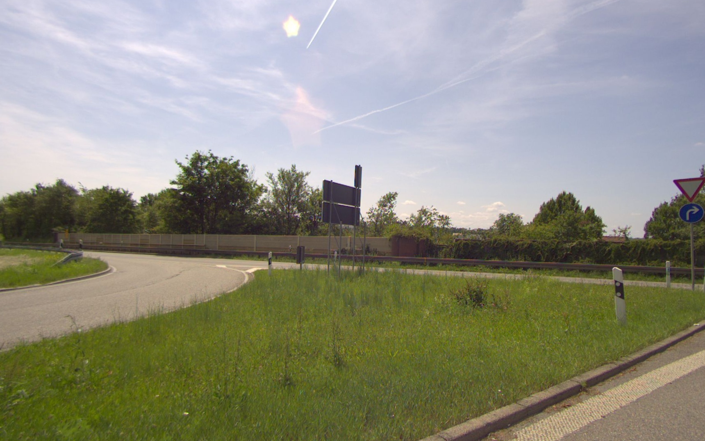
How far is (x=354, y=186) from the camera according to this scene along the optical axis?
1742 cm

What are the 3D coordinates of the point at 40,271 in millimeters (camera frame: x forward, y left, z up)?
(13614, 10734, -1672)

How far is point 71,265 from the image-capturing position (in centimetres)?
1574

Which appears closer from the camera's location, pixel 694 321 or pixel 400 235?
pixel 694 321

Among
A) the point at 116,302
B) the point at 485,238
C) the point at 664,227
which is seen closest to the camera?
the point at 116,302

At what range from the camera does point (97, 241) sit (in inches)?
1947

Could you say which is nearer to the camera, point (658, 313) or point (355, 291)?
point (658, 313)

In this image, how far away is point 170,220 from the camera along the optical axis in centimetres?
4362

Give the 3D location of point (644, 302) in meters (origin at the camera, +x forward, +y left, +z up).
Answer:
(8.34, -5.96, -1.61)

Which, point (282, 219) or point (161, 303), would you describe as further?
point (282, 219)

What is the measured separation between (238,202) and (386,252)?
20354 mm

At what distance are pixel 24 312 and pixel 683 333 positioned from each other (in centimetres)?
1158

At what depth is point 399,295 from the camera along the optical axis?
9077mm

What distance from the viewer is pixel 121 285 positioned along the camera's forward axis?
38.7ft

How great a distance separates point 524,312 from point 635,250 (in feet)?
69.3

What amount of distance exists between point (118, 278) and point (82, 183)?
57.2 metres

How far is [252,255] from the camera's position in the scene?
116ft

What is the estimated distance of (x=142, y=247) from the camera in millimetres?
45717

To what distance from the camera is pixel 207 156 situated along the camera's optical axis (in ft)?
149

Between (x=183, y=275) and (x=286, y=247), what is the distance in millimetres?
20371

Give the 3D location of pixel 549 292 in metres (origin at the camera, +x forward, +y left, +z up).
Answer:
(9.94, -4.83, -1.70)

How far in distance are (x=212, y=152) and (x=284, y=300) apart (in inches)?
1519

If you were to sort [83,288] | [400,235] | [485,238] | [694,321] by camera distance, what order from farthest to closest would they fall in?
[400,235]
[485,238]
[83,288]
[694,321]
